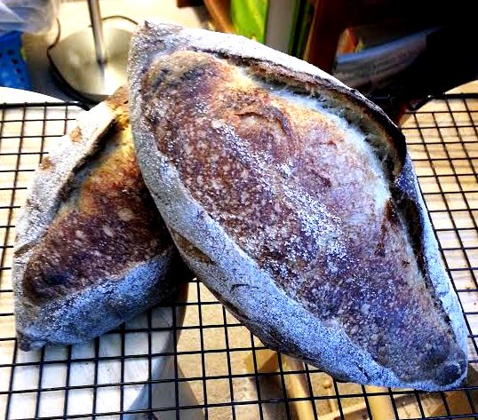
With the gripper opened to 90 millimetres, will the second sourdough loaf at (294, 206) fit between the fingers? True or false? false
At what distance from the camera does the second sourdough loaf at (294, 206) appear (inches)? 18.5 inches
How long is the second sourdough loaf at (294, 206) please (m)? 0.260 metres
